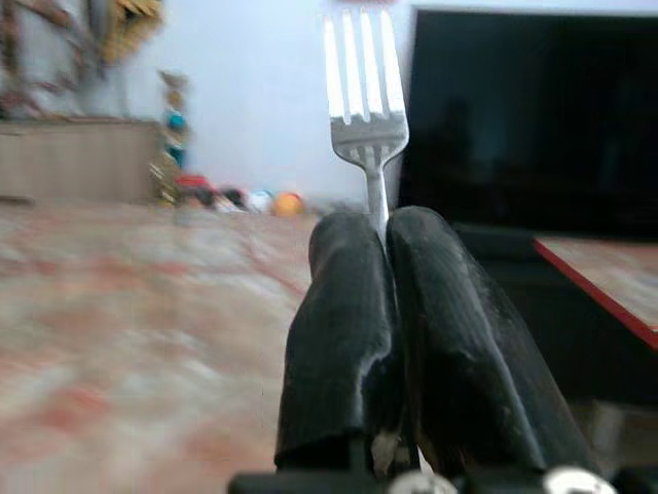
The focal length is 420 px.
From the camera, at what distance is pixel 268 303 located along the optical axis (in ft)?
1.549

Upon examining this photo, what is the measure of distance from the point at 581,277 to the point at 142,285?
24.42 inches

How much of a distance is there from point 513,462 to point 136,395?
0.318m

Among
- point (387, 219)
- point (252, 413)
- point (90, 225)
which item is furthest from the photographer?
point (90, 225)

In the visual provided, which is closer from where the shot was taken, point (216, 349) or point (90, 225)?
point (216, 349)

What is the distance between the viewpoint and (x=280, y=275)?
0.555m

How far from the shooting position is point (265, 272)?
561 millimetres

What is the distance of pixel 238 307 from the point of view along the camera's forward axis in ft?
1.511

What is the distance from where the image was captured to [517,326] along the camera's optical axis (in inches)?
2.56

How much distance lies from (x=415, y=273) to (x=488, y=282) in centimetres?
1.1

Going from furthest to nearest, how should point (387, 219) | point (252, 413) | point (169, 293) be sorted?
point (169, 293)
point (252, 413)
point (387, 219)

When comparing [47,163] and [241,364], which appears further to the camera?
[47,163]

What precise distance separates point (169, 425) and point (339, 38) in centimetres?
27.1

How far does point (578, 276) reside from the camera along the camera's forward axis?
63.4cm

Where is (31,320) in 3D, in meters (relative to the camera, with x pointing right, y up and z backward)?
(-0.300, -0.077, -0.416)

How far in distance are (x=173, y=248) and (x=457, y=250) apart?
633 mm

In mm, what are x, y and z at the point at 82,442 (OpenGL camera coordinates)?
(-160, -128, -267)

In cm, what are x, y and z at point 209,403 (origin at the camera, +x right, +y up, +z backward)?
(-8.9, -11.8, -30.6)

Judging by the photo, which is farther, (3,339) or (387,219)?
(3,339)

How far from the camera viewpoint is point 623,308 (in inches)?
20.43

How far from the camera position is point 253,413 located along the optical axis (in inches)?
11.75

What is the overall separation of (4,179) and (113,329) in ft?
2.576

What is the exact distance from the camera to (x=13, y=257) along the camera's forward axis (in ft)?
1.946
